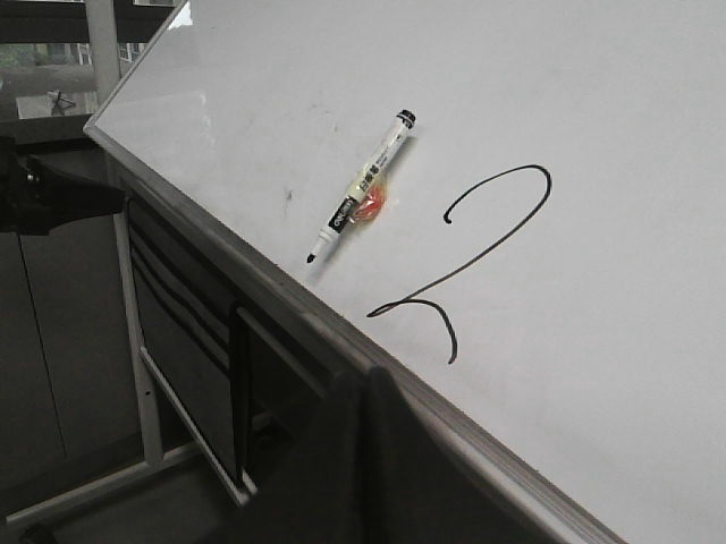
### how far away is point (323, 518) from the camera in this shot
[centimeters]
~6.5 cm.

### Checking: how far is point (525, 223) from my camera right now (centimeters)?
~34.5 cm.

### How far does the camera sit from point (500, 76) (centimeters)?
~41.4 cm.

### Range to point (26, 470) (centimeters)?
~117.9 cm.

### Need the farther of point (616, 280) and point (454, 270) from the camera.
Point (454, 270).

### Find out if point (228, 229) is farther than 100 cm from the camera
(yes/no)
No.

### Kindly provide the distance between point (616, 280) and point (500, 76). [centimeters]
~19.1 cm.

